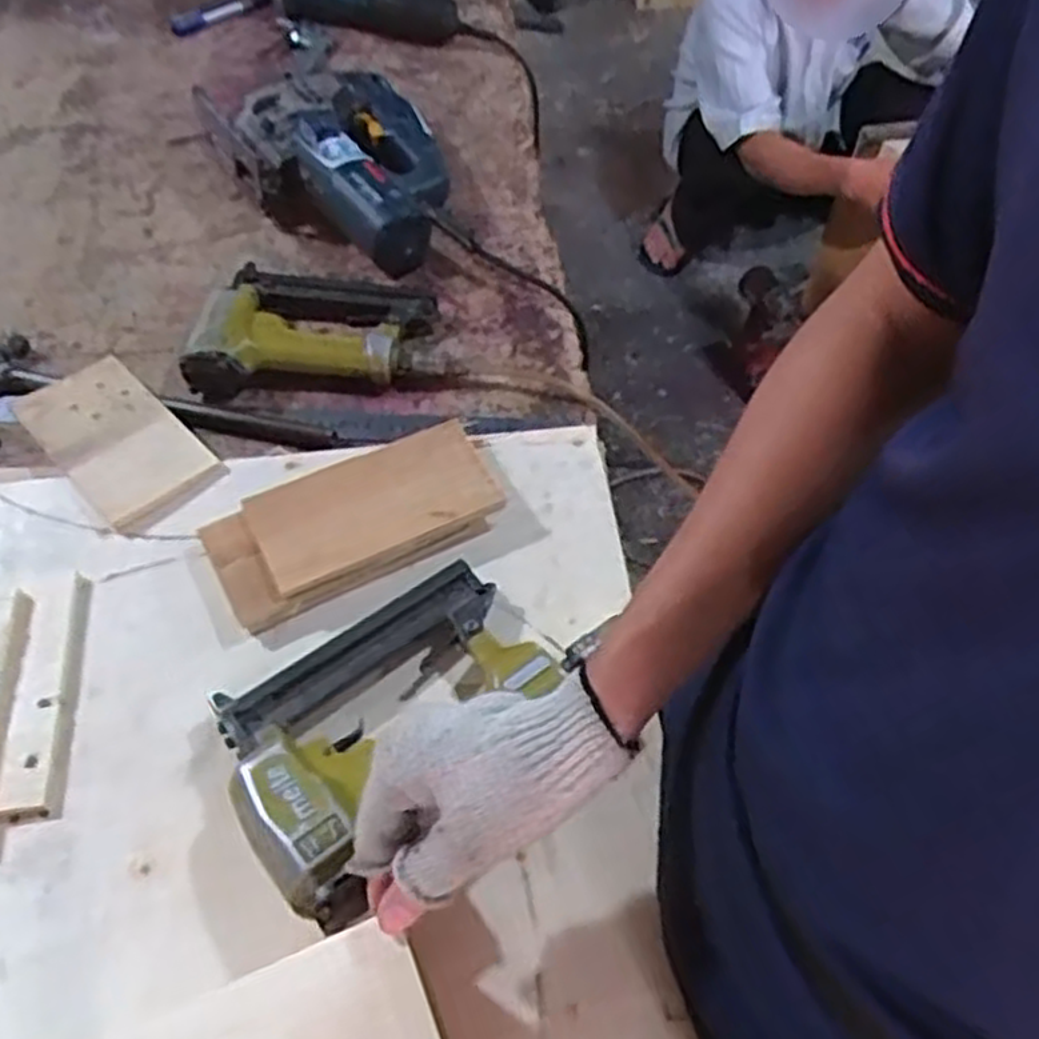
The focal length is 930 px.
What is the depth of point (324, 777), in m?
0.562
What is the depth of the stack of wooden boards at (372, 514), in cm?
69.5
